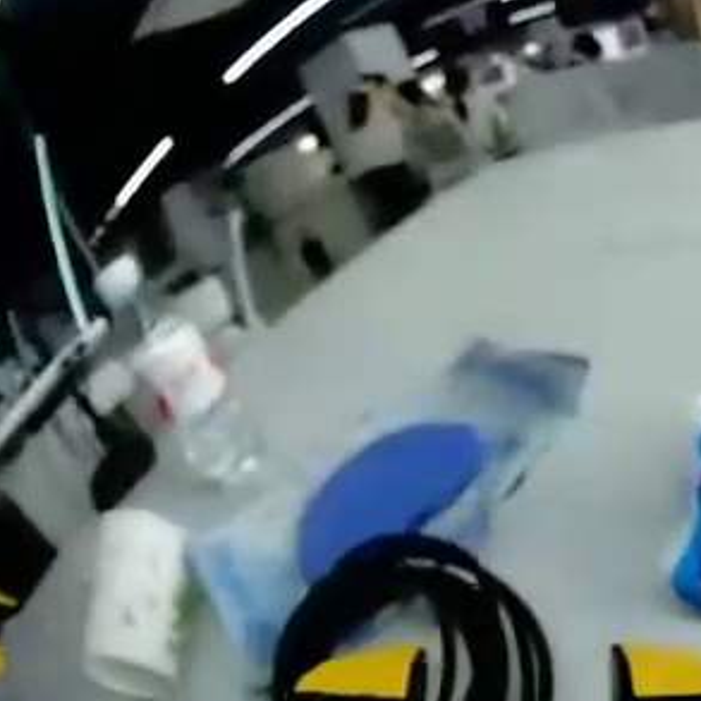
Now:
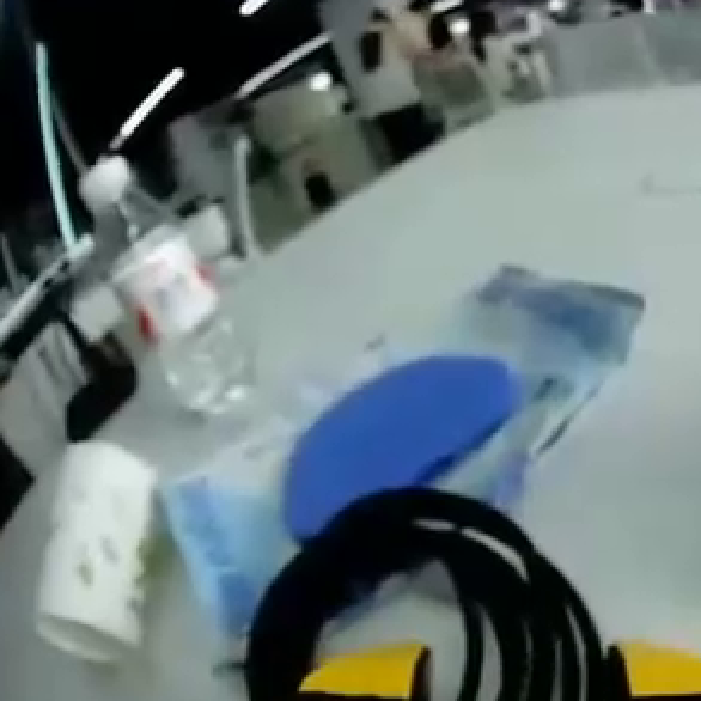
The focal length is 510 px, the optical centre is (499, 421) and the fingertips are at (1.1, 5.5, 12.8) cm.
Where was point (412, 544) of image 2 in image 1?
[403, 580]
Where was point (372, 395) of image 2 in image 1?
[365, 461]
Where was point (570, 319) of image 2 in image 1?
[529, 382]
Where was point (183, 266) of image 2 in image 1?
[194, 354]
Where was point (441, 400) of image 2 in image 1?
[422, 461]
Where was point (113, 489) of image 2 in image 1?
[148, 548]
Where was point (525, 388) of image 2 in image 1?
[491, 446]
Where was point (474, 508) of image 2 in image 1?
[451, 548]
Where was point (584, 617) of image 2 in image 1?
[537, 632]
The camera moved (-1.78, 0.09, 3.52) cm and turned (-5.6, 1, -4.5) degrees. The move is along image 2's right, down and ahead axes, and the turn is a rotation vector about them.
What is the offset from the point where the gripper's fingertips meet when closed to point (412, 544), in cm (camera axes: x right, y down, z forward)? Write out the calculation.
In image 1: (403, 580)
Lens distortion: too large to triangulate
Estimated depth ≈ 15.3 cm
Right of the camera = (x - centre x) · depth / focal length = (412 - 499) · 15.3 / 510 = -2.6 cm
Down from the camera = (y - centre y) · depth / focal length = (544 - 421) · 15.3 / 510 = 3.7 cm
Offset = (right, down, depth) - fingertips = (-2.6, 3.7, 15.3) - (1.1, 5.5, 12.8) = (-3.7, -1.8, 2.5) cm
Between the fingers? no
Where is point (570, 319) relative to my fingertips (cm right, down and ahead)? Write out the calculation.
In image 1: (529, 382)
Lens distortion: small
Corrected for the turn = (529, 382) rotated by (5.6, -1, 4.5) degrees = (525, 334)
Parallax in x = 525 - 570 = -45 px
Pixels from centre = 525 - 499 = 26 px
Depth = (focal length · move right - pixels from centre · move ahead) / parallax = (510 · (-1.78) - 26 · 3.52) / (-45) = (-907.8 - 91.52) / (-45) = -999.32 / (-45) = 22.2 cm
Right of the camera ≈ 3.2 cm
Down from the camera ≈ -4.6 cm
Offset = (right, down, depth) - fingertips = (3.2, -4.6, 22.2) - (1.1, 5.5, 12.8) = (2.1, -10.1, 9.4) cm
Between the fingers? no
